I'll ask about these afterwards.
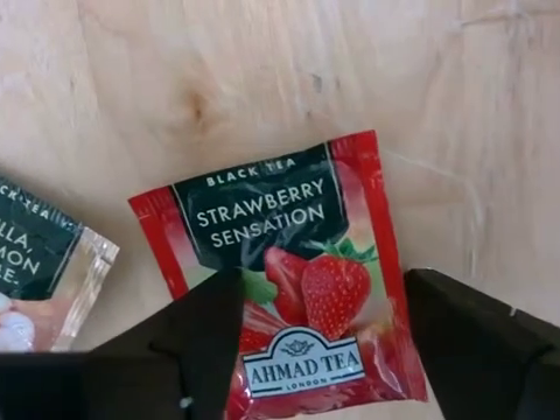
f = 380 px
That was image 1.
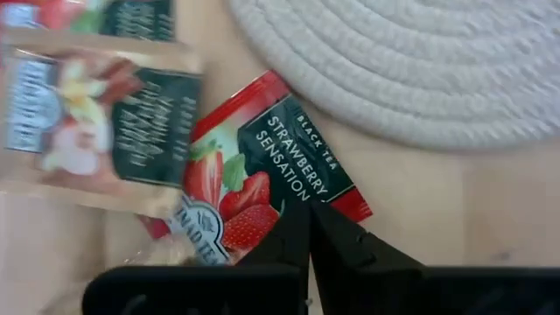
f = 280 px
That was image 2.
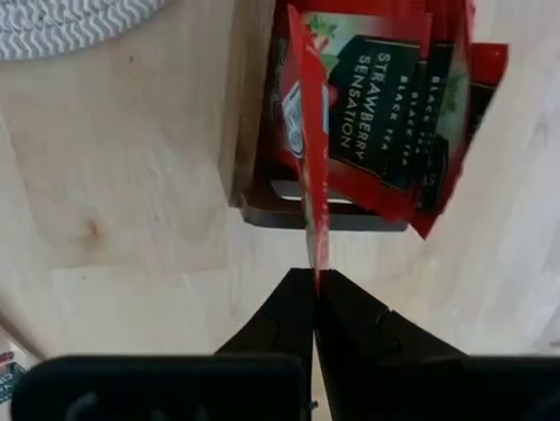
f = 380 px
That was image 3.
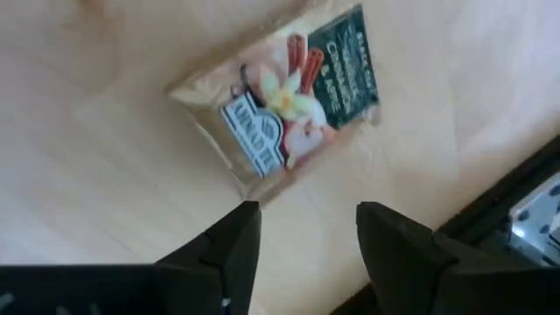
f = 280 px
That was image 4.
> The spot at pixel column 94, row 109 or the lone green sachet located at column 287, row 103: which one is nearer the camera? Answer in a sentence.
It's the spot at pixel column 94, row 109.
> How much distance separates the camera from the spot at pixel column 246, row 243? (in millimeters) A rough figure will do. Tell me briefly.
Depth: 78 millimetres.
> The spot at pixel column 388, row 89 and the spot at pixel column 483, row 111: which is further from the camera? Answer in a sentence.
The spot at pixel column 483, row 111 is more distant.
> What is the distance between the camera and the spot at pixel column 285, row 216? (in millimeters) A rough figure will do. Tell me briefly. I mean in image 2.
Approximately 85 millimetres.
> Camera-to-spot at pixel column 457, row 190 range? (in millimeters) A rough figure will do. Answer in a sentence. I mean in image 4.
Its depth is about 222 millimetres.
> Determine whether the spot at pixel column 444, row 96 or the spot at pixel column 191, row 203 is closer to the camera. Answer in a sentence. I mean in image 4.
The nearer one is the spot at pixel column 191, row 203.
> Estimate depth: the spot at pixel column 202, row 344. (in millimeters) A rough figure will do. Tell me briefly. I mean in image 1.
About 69 millimetres.
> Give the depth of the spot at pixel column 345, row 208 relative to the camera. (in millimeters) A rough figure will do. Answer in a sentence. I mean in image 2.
The depth is 112 millimetres.
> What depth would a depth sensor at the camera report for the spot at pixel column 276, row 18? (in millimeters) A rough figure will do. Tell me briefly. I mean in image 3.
Depth: 169 millimetres.
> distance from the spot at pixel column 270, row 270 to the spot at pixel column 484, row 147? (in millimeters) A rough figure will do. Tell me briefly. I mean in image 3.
approx 152 millimetres
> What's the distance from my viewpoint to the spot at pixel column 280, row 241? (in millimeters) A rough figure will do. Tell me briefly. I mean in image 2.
Roughly 69 millimetres from the viewpoint.
